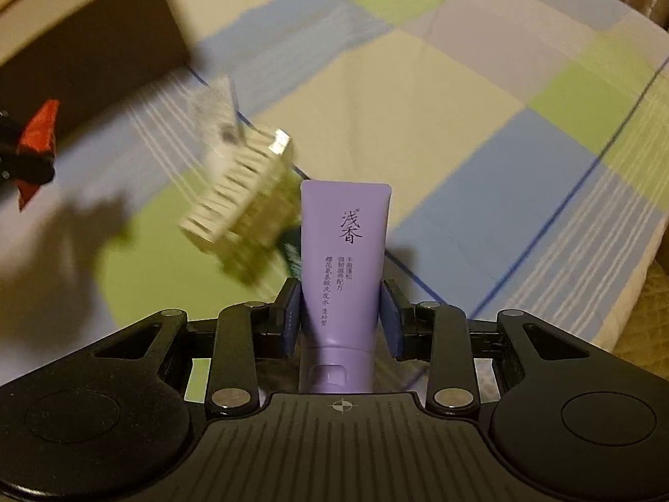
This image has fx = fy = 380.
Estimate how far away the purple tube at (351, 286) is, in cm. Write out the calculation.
Real size: about 2.8 cm
Endpoints: (301, 286), (380, 286)
Apparent size = 380 - 301 = 79 px
Depth = focal length * real size / apparent size = 380 * 2.8 / 79 = 13.5 cm
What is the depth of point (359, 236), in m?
0.135
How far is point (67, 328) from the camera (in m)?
0.225
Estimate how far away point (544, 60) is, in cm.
30.2
